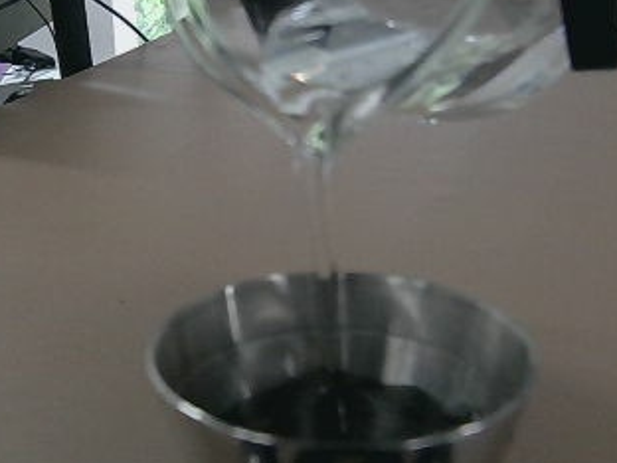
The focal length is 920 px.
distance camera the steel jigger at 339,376 0.119 meters.
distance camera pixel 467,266 0.604 meters.
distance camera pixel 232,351 0.115 meters.
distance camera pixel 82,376 0.493 meters.
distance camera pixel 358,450 0.092 meters.
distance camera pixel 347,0 0.119 meters.
